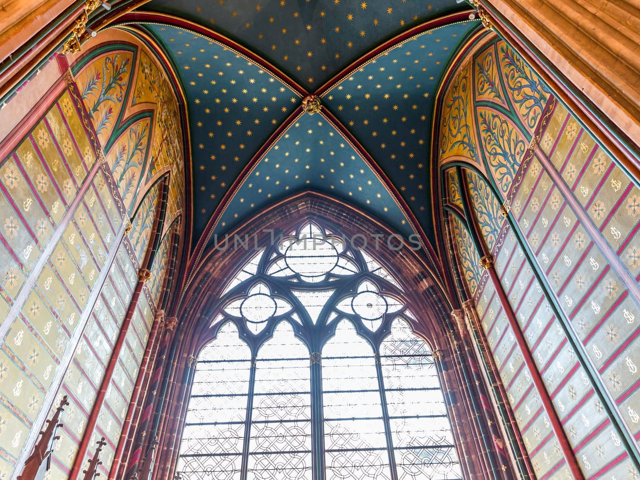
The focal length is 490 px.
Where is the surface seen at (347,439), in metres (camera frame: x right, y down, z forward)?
(0.60, 4.36, 10.66)

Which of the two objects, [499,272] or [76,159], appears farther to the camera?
[499,272]

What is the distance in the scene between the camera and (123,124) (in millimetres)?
9096

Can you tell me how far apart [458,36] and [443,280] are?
19.1 ft

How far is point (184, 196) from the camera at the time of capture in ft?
42.1

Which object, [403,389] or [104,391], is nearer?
[104,391]

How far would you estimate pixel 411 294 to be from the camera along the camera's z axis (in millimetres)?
13223

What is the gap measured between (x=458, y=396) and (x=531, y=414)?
241 cm

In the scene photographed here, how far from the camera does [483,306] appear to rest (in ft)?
35.6

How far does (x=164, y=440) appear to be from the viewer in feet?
32.4

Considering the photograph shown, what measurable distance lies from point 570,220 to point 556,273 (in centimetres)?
93

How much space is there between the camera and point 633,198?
5909 mm

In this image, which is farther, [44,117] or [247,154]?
[247,154]

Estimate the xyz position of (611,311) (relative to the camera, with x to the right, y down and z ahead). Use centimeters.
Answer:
(381, 93, 640)

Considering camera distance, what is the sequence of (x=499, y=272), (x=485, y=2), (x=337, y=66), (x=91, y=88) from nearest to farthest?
(x=485, y=2)
(x=91, y=88)
(x=499, y=272)
(x=337, y=66)

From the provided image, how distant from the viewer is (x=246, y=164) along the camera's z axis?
43.5 feet

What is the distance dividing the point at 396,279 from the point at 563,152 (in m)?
6.87

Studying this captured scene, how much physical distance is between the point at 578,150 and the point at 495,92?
329cm

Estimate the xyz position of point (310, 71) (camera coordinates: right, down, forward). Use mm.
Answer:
(-234, -4157, 12030)

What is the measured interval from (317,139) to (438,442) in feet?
26.7

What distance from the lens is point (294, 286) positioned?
544 inches

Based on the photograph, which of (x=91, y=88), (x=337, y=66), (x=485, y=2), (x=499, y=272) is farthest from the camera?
(x=337, y=66)

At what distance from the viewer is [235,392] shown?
1141 cm
